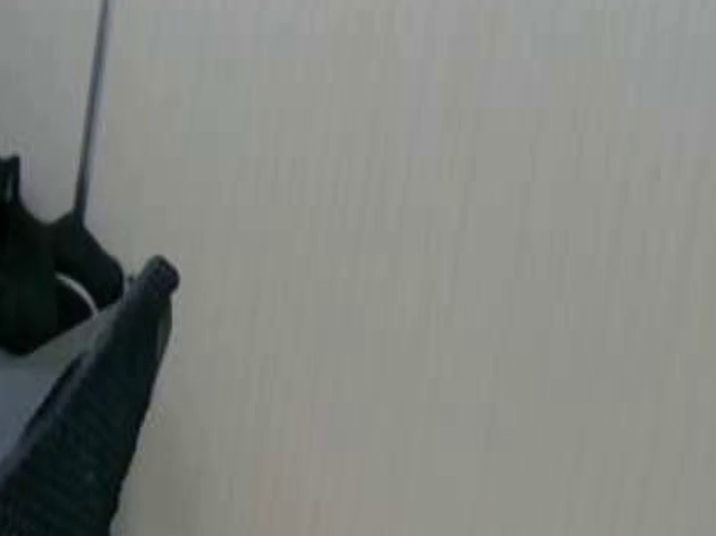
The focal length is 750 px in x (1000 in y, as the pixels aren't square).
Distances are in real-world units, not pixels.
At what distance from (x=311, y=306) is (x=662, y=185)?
0.544 meters

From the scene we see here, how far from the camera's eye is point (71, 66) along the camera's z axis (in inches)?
52.30

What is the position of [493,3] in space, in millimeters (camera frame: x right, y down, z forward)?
(201, -289, 1107)

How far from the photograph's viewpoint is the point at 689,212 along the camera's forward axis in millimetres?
1019

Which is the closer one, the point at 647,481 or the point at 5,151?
the point at 647,481

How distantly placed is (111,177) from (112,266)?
0.118 meters

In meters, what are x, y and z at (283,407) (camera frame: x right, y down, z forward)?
(-0.115, 0.168, 1.212)

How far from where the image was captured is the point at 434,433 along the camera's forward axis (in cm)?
113.5

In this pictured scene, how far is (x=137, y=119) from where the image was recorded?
1292 mm

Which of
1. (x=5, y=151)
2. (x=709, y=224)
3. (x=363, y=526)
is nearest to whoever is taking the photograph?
(x=709, y=224)

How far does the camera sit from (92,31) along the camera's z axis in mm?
1315

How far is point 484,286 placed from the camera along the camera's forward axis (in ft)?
3.644

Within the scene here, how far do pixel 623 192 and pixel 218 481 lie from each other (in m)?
0.719

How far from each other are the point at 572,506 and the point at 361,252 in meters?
0.425

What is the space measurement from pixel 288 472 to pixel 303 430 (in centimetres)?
5.7

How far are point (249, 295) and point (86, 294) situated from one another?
0.248m

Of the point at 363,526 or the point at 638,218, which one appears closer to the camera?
the point at 638,218

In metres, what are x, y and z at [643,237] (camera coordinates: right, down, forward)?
(0.405, -0.033, 1.038)

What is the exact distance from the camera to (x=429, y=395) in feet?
3.730

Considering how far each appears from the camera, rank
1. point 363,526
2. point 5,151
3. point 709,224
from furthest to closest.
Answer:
point 5,151 > point 363,526 > point 709,224

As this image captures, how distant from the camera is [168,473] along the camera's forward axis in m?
1.277

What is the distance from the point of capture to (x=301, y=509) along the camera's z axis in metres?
1.203
